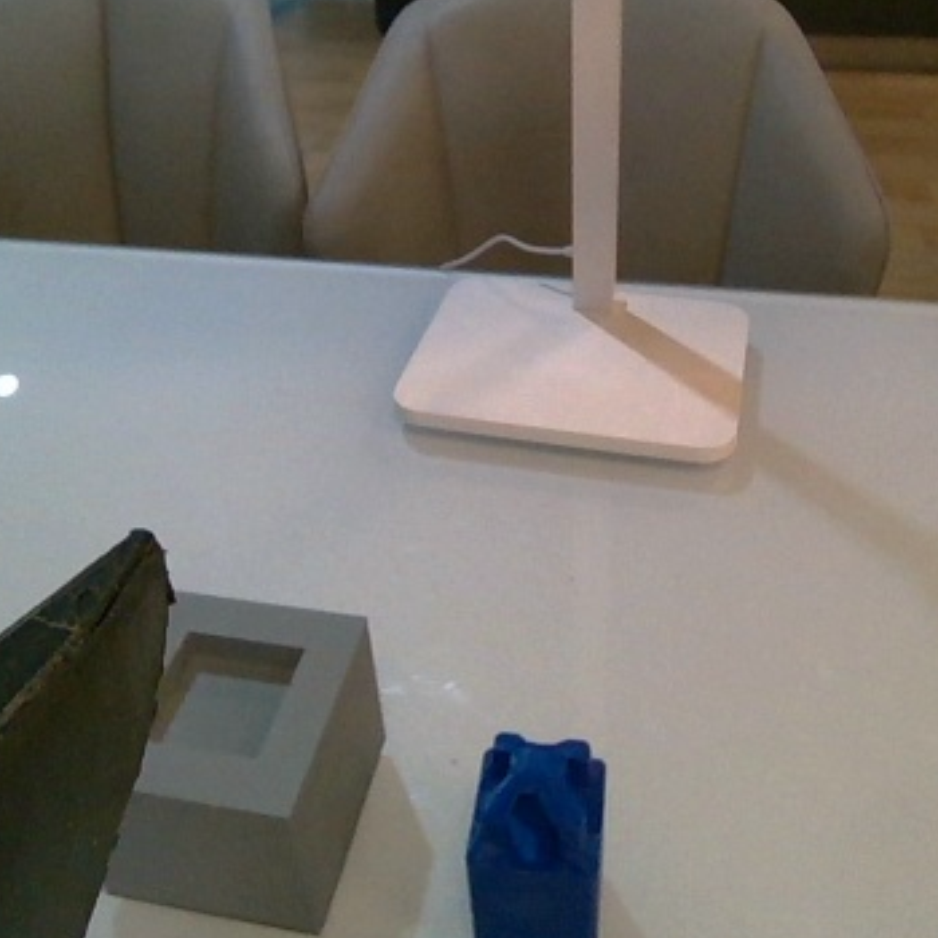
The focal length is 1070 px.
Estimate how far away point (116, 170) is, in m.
1.038
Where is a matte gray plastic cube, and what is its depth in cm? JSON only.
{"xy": [263, 743], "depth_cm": 38.6}
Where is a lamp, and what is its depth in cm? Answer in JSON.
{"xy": [604, 368], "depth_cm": 68.8}
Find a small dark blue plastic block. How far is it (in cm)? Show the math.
Position in the image: (531, 856)
Endpoints: (467, 848), (601, 855)
Apparent span = √((601 − 467)² + (855 − 848)²) = 134 px
Actual span ≈ 4.5 cm
Distance from the camera = focal length × actual span ÷ apparent span = 1070 × 4.5 ÷ 134 = 35.9 cm
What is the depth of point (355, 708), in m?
0.423
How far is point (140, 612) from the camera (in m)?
0.092
